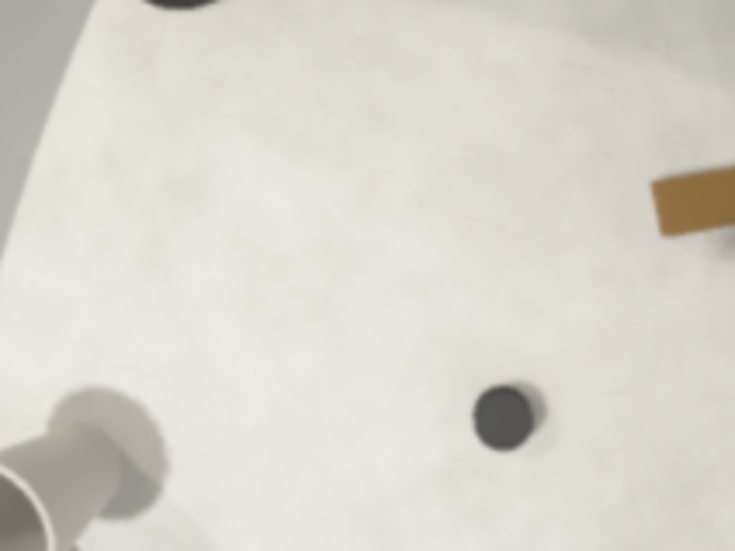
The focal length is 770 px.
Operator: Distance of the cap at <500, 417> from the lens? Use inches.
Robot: 15.5in.
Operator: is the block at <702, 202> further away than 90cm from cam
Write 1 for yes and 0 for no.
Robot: 0
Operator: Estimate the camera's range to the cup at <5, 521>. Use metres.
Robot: 0.385m.
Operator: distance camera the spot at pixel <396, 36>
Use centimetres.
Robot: 40.5cm.
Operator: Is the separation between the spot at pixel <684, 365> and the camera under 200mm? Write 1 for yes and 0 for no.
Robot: 0
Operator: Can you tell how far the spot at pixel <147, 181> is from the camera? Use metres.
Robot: 0.426m.
